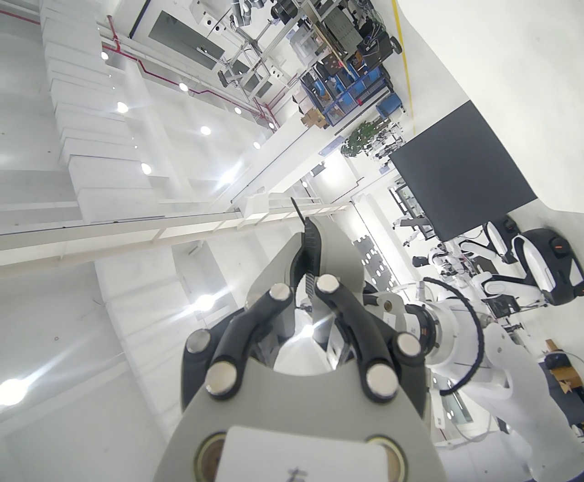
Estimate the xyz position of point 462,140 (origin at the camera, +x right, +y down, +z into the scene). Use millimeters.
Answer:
(1030, -533, 1312)

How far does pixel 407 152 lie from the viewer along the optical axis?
58.74 inches

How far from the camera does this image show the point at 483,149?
1.261m

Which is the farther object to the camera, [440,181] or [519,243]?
[519,243]

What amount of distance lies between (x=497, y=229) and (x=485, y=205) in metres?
1.937

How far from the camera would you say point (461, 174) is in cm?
134.8

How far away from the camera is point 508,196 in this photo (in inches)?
48.62

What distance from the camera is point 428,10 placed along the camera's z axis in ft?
1.321

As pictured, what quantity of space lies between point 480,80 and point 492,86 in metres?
0.037

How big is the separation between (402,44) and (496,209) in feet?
9.616

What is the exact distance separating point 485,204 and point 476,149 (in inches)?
13.58

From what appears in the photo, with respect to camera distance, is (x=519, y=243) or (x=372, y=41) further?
(x=372, y=41)

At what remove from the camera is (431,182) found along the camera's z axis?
1447mm

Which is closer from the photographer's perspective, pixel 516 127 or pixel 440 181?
pixel 516 127

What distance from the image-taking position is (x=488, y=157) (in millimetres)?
1253

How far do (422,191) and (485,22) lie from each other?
1.337 metres

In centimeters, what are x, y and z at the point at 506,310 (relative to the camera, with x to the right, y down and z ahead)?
(329.4, 130.7, 320.0)

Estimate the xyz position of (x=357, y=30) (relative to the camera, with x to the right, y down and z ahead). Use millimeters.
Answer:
(995, -3172, 3377)

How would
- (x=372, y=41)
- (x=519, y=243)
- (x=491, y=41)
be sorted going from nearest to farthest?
(x=491, y=41)
(x=519, y=243)
(x=372, y=41)

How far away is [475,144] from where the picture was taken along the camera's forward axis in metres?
1.280

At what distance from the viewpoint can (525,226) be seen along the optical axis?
2.368m

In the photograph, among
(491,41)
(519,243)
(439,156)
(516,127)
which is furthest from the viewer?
(519,243)

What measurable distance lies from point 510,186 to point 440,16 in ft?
4.300
